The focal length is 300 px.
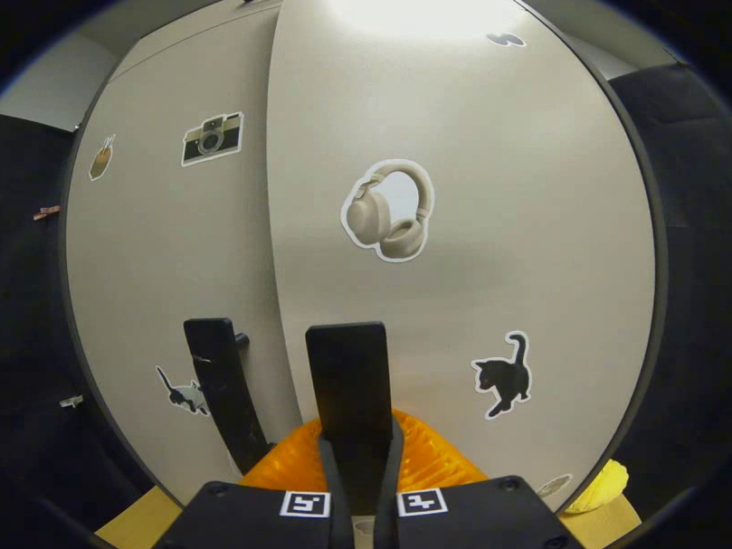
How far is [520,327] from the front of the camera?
12.9 cm

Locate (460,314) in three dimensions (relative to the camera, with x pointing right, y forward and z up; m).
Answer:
(0.044, 0.130, -0.021)

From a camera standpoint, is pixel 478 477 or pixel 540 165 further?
pixel 540 165

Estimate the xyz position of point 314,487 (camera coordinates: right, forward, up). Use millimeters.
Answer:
(-16, 66, -76)

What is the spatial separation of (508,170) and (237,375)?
0.176 m

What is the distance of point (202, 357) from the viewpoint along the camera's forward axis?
12.4cm

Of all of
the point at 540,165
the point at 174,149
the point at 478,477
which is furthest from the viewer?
the point at 174,149

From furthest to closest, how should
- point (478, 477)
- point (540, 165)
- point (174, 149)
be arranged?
point (174, 149), point (540, 165), point (478, 477)

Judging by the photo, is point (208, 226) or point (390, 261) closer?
point (390, 261)

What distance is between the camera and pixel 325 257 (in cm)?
13.1

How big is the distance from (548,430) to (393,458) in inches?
4.82

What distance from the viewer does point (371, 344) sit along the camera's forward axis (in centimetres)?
10.4

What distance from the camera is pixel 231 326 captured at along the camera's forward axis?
0.125 meters

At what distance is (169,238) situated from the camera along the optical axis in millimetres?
156

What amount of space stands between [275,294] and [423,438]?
11.1cm

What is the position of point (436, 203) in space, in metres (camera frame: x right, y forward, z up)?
(0.032, 0.127, 0.037)

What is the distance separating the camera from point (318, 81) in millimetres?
125

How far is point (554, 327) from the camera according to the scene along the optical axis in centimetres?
12.7

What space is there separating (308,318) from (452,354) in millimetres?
73

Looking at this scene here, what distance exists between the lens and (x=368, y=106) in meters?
0.125

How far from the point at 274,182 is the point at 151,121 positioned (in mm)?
157

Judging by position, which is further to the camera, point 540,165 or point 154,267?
point 154,267

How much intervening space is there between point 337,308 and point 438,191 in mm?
78
